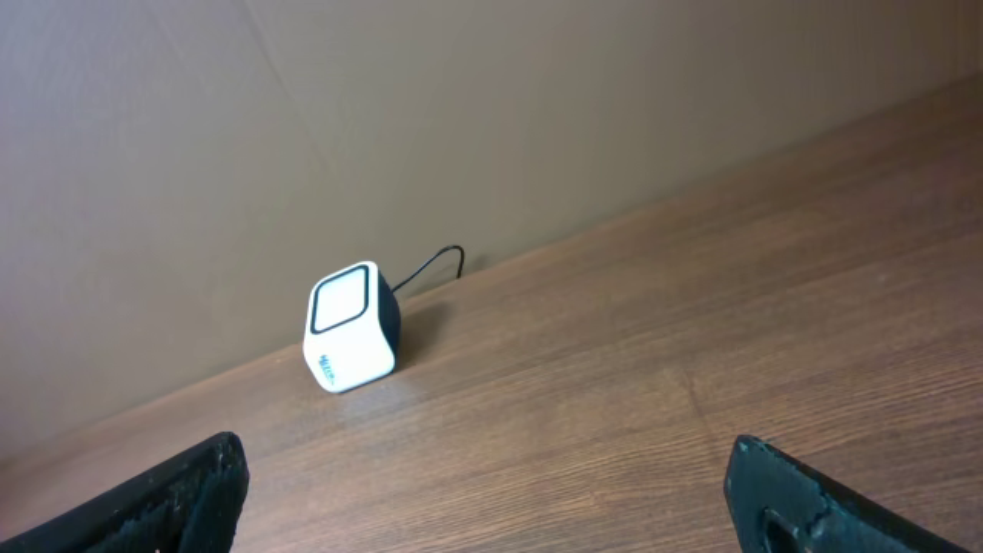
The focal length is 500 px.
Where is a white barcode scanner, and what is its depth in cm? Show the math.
Position in the image: (354, 307)
Opposite edges: (303, 345), (399, 308)
Span in pixels = √((399 - 303)² + (345 - 308)²) = 103 px
Actual span ≈ 10.8 cm
Depth = focal length × actual span / span in pixels = 500 × 10.8 / 103 = 52.4 cm
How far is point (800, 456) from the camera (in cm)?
25.9
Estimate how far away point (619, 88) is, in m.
0.568
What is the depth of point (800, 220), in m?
0.439
